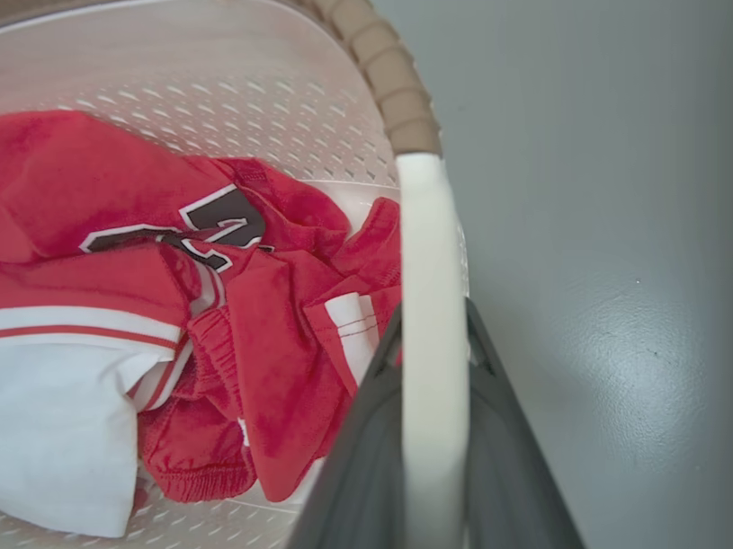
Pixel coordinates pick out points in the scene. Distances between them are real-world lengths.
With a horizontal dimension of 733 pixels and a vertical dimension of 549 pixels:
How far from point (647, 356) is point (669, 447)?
4.5cm

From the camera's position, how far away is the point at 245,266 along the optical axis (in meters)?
0.203

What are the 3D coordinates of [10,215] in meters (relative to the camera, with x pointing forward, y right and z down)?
(0.185, -0.140, -0.023)

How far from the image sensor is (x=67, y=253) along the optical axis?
0.202 m

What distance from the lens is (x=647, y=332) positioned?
0.204 meters

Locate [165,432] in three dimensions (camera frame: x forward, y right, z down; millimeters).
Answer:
(214, -93, 74)

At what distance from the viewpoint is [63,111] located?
7.28 inches

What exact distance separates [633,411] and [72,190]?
27.0 centimetres

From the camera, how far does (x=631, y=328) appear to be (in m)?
0.207

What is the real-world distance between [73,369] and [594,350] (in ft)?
0.782

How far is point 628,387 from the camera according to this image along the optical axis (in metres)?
0.205

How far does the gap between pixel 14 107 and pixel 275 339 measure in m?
0.138

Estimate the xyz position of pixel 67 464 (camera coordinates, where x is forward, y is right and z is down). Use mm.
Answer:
(208, -133, 85)

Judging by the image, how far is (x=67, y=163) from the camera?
18.5cm

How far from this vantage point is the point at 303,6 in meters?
0.108

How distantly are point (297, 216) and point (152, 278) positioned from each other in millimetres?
69

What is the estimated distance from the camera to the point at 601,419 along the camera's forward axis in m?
0.208
